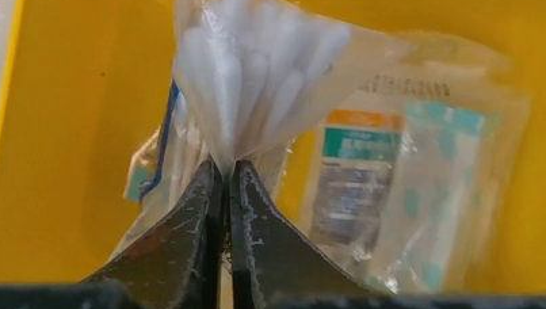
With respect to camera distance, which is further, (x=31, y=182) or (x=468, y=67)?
(x=468, y=67)

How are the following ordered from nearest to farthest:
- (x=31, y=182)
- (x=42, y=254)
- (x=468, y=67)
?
1. (x=31, y=182)
2. (x=42, y=254)
3. (x=468, y=67)

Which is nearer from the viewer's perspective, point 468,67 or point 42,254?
point 42,254

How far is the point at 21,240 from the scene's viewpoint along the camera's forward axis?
216 millimetres

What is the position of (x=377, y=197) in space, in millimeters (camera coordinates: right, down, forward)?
(47, 19, 272)

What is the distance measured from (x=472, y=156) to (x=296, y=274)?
175 millimetres

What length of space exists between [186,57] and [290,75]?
0.02 m

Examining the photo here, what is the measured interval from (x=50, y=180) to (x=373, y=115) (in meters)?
0.14

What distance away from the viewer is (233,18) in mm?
127

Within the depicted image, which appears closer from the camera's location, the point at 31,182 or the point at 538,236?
the point at 31,182

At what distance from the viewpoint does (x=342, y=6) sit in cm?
26.8

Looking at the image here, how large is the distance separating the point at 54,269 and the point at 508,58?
9.08 inches

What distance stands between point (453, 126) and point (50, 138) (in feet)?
0.53

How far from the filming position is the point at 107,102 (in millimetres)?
308

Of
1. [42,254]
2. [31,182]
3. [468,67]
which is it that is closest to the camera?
[31,182]

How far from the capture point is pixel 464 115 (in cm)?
23.9

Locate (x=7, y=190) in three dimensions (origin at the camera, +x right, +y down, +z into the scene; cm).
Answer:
(-9.1, 1.2, 19.8)

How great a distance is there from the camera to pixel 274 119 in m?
0.14

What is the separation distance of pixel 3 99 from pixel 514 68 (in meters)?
0.22

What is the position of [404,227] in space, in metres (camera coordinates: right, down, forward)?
(0.055, 0.030, 0.257)

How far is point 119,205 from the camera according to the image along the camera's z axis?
0.31m

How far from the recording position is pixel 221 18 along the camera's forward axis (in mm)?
126

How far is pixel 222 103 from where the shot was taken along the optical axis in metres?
0.13
